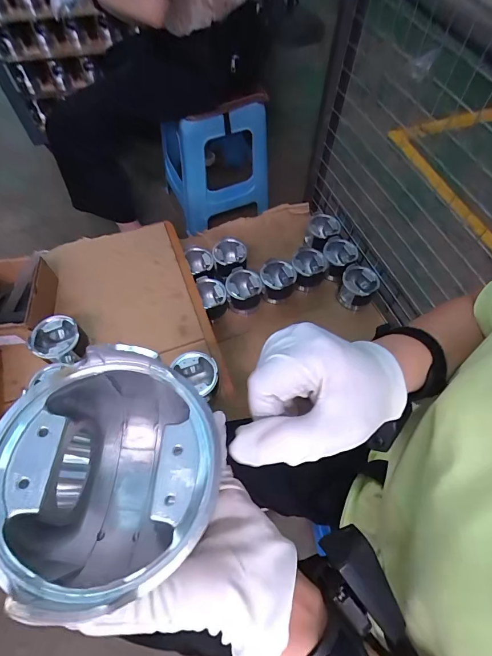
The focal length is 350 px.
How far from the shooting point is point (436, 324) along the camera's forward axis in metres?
0.35

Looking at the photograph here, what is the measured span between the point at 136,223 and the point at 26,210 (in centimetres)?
62.9

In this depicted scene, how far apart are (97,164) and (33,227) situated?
584 millimetres

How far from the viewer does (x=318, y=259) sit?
984mm

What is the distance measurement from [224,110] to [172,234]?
0.40 m

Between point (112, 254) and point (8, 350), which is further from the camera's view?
point (112, 254)

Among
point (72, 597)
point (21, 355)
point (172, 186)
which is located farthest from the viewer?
point (172, 186)

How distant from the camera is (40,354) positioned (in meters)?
0.70

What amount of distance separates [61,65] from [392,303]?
1350 mm

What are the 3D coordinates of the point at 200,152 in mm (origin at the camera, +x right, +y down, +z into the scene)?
(-143, -547, 1088)

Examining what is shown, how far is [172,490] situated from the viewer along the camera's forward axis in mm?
148

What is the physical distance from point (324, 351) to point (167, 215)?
1349 mm

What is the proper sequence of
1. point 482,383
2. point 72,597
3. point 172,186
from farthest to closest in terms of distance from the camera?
point 172,186 → point 482,383 → point 72,597

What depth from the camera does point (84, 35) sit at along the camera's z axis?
117.3cm

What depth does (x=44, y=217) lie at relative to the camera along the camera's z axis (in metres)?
1.50

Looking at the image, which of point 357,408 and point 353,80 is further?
point 353,80

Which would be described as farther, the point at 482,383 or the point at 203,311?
the point at 203,311

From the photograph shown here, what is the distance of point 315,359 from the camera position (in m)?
0.20

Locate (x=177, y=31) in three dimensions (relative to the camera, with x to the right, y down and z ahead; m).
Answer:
(-0.155, -0.673, 0.792)

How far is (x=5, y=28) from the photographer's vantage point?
1.12 meters

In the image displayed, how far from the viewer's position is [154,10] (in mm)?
697

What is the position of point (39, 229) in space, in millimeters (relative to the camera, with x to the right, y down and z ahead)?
(-898, -427, 1516)

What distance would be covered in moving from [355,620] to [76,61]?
5.306ft
